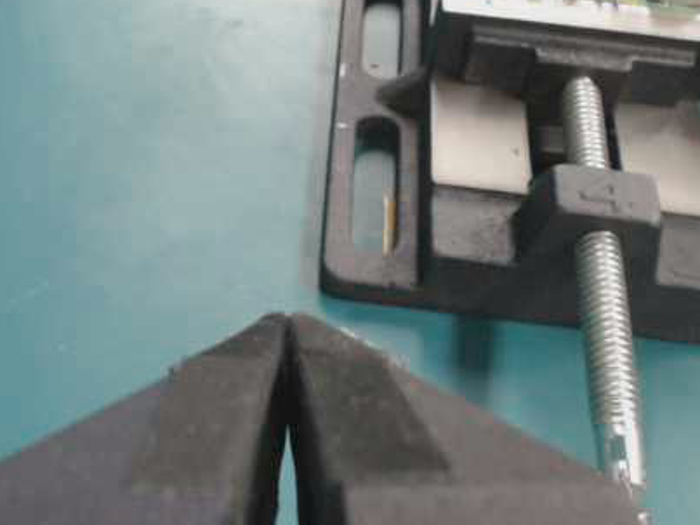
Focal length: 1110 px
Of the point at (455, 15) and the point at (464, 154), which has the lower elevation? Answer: The point at (464, 154) is lower.
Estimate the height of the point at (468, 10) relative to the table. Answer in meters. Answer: Its height is 0.06 m.
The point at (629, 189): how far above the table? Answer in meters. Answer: It's 0.05 m up.
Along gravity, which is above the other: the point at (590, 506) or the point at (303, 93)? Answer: It's the point at (590, 506).
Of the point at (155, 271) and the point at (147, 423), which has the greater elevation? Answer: The point at (147, 423) is higher.
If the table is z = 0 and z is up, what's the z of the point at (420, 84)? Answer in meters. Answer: It's 0.02 m up.
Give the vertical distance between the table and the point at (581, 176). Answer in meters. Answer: Its height is 0.05 m.
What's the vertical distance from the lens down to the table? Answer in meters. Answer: The camera is at 0.28 m.
